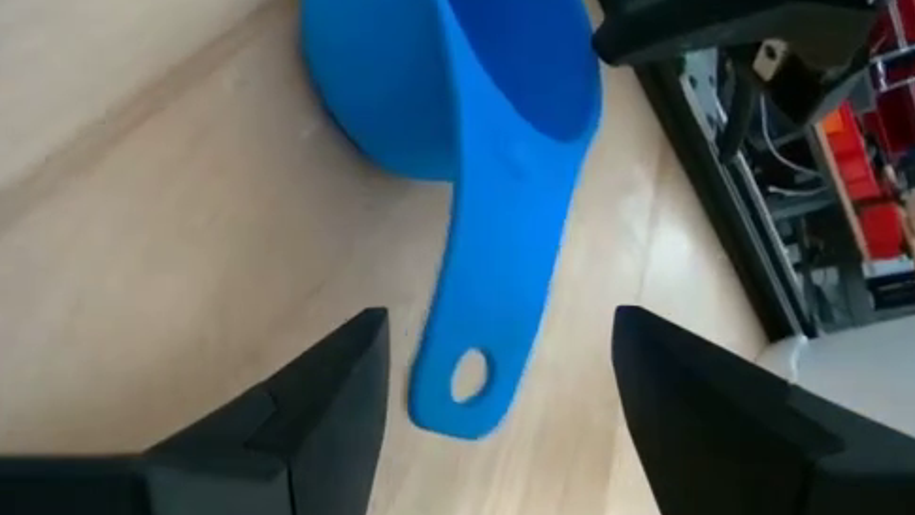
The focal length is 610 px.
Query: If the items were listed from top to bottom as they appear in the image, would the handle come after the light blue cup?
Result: Yes
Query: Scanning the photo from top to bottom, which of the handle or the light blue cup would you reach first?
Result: The light blue cup
